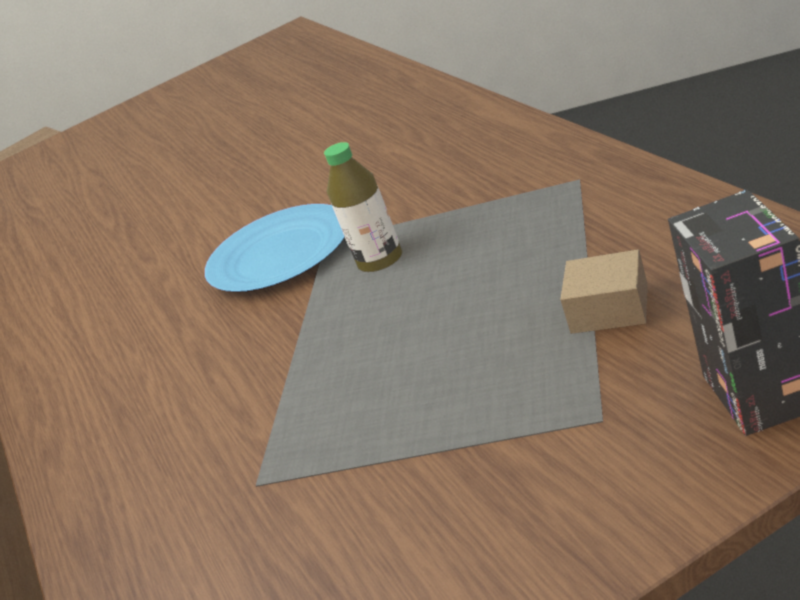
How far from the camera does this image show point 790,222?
110.3 centimetres

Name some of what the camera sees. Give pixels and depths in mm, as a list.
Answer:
- bottle (361, 211): 1251 mm

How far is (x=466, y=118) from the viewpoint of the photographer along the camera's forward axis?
1585 millimetres

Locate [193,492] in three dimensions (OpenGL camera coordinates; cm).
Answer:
(-20.1, -18.7, -105.4)

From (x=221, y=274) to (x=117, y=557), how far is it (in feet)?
1.548

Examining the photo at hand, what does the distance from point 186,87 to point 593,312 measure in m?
1.347

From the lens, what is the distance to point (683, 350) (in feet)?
3.251

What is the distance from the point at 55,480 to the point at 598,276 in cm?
60.6

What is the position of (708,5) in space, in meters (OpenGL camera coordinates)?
(0.992, 0.947, -3.480)

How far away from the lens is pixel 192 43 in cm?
370.8

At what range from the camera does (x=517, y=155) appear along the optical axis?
1431 mm

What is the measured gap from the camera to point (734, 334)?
824 millimetres

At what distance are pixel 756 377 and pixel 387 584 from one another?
0.335 metres

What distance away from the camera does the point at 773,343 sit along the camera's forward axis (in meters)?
0.834

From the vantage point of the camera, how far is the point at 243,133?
1.837 m

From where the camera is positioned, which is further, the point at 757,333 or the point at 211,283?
the point at 211,283

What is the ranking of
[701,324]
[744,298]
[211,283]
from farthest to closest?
[211,283]
[701,324]
[744,298]

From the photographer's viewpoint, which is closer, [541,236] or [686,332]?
[686,332]
